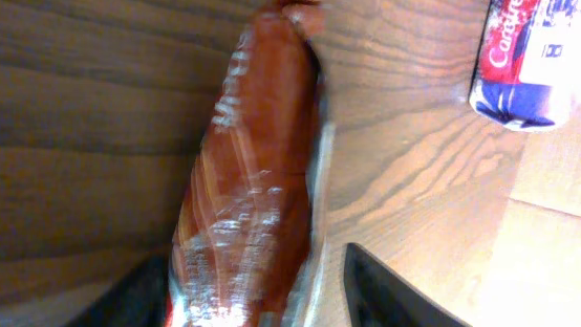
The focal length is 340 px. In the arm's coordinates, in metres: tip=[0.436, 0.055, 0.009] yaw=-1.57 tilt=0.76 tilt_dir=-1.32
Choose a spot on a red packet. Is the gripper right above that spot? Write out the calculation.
Red packet: at (246, 176)
Going straight down, the gripper lands at: (242, 278)
Offset right in the picture ≈ -0.001 m
Offset up in the picture ≈ 0.031 m
Picture right, in the arm's axes = (cos(yaw), sin(yaw)) = (cos(-1.57), sin(-1.57)) = (0.001, -1.000)
Picture up, in the arm's axes = (-sin(yaw), cos(yaw)) = (1.000, 0.001)
Move = offset right × picture right + offset up × picture up = -0.001 × (0.001, -1.000) + 0.031 × (1.000, 0.001) = (0.031, 0.001) m
New position = tip + move = (0.436, 0.055) + (0.031, 0.001) = (0.467, 0.056) m
Length of the move = √(0.031² + 0.001²) = 0.031 m
Lined up (within 0.02 m)? 0.031 ≥ 0.02, so no
